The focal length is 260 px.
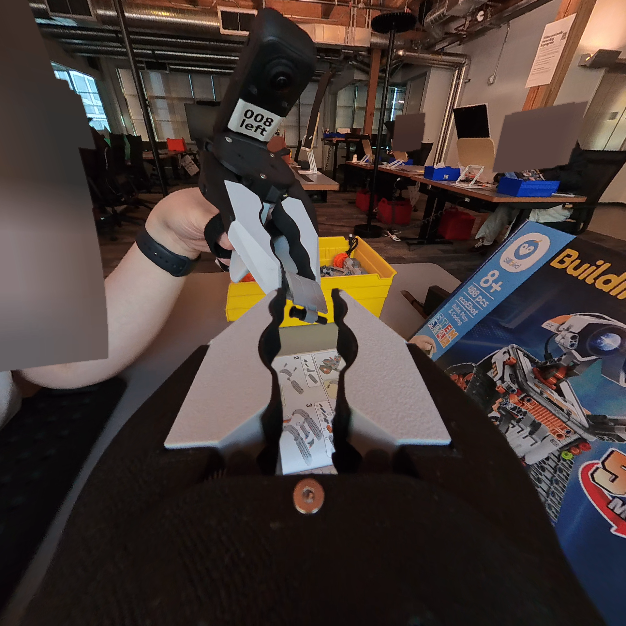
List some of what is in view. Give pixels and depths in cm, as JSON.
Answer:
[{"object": "short black pin", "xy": [298, 311], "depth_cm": 14.8}]

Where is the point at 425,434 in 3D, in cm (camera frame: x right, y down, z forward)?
(2.8, 3.0, 6.5)

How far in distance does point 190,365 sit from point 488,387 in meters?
0.262

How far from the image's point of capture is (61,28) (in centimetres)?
454.5

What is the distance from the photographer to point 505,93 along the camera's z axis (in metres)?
4.826

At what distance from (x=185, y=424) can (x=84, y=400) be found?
0.356 m

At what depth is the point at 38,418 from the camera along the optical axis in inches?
11.59

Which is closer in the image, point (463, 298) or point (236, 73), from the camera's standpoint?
point (236, 73)

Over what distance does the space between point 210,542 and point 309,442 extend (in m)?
0.260

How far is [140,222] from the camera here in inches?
138.02

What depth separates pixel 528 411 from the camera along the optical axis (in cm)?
20.8

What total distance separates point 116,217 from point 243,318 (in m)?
4.052

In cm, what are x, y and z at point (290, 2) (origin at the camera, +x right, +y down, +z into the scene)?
(-40.8, -567.1, 480.1)

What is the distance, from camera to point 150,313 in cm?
31.0

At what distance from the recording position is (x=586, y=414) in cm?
17.7

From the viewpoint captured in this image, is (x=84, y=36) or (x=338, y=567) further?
(x=84, y=36)

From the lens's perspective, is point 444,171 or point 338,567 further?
point 444,171

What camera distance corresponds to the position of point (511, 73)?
15.426 ft
